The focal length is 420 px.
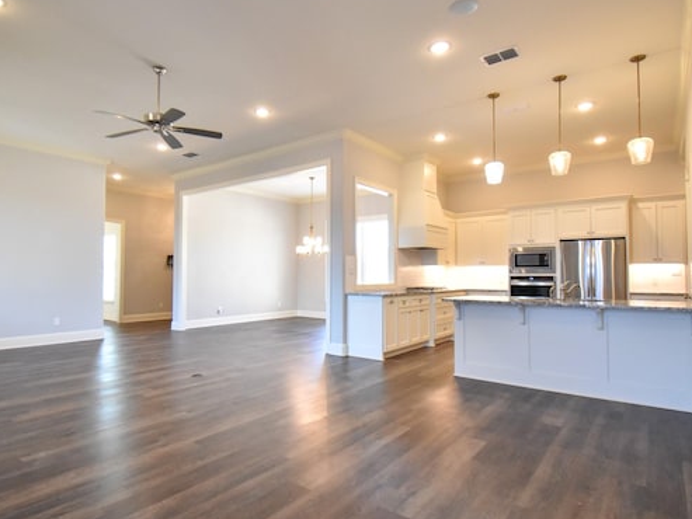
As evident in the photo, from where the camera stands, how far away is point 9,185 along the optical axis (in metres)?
6.38

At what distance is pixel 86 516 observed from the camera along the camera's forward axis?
6.31 feet

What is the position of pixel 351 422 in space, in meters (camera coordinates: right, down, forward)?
(0.04, 1.28, 3.25)

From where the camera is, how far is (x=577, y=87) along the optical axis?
4840 mm

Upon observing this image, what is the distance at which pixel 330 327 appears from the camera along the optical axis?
6.15 m

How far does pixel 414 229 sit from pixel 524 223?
2.02m

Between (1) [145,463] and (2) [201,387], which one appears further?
(2) [201,387]

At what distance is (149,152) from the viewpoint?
7060 millimetres

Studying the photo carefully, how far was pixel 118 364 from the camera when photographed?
528 centimetres

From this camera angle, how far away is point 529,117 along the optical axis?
222 inches

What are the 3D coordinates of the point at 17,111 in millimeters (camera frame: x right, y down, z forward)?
(-4223, -1898, 5293)

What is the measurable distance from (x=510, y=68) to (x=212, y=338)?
6.04m

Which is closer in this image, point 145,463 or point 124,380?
point 145,463

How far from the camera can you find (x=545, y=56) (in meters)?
4.15

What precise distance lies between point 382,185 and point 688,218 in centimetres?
432

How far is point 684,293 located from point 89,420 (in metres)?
7.81

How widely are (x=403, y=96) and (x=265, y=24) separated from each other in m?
1.97

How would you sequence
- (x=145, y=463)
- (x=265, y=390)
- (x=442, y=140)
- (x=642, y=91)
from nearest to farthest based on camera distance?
1. (x=145, y=463)
2. (x=265, y=390)
3. (x=642, y=91)
4. (x=442, y=140)

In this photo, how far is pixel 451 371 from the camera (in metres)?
5.05

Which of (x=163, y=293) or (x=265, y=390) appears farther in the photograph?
(x=163, y=293)

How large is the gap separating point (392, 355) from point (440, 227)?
8.85ft

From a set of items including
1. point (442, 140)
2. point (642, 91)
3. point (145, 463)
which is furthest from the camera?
point (442, 140)

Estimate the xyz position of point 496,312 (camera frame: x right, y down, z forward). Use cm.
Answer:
(162, 57, 460)
